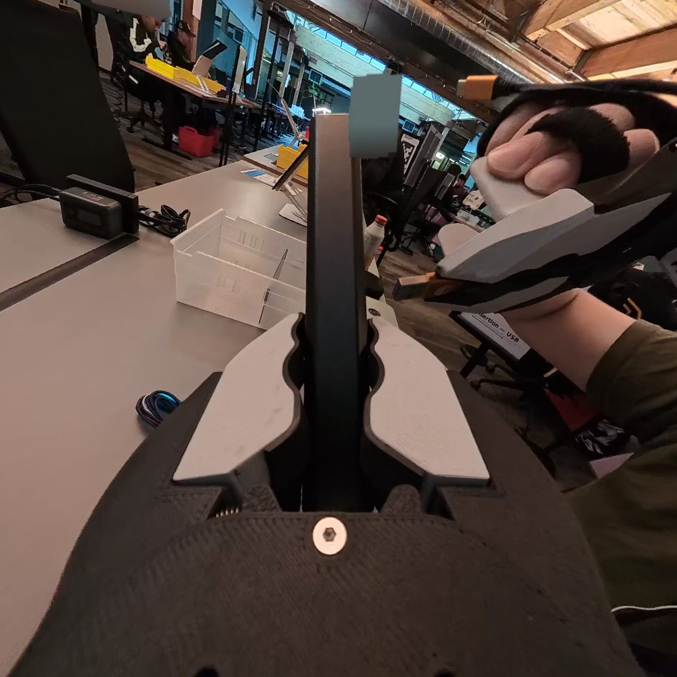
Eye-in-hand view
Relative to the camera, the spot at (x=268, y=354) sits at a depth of 10.1 centimeters.
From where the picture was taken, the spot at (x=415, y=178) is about 173.4 centimeters away.
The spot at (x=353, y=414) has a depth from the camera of 10.1 centimeters.
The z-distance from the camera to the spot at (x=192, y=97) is 349.0 centimeters.
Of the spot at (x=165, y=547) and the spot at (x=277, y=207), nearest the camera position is the spot at (x=165, y=547).
